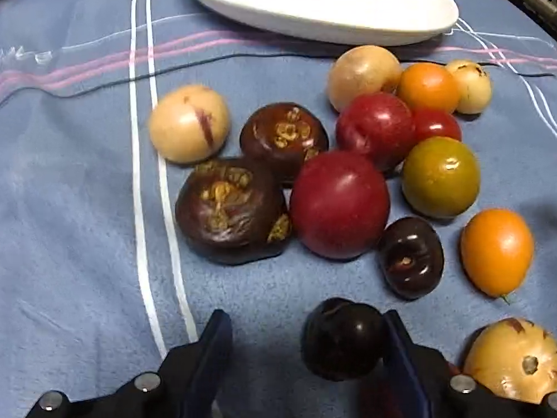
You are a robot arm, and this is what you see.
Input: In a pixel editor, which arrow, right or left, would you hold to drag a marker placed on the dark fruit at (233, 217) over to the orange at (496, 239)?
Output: right
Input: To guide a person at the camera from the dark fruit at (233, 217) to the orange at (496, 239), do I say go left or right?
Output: right
